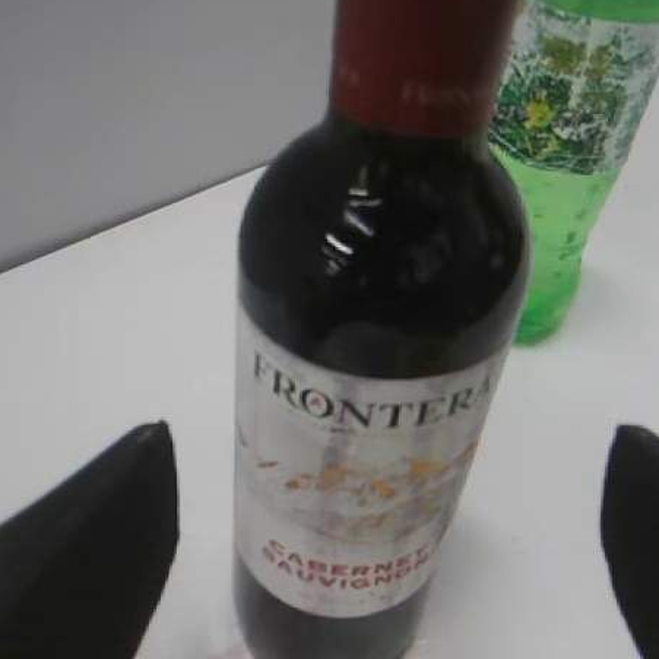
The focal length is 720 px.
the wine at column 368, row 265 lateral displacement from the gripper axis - Left by 0.003 m.
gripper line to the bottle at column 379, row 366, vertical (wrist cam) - Up by 0.016 m.
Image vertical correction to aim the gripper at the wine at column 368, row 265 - Up.
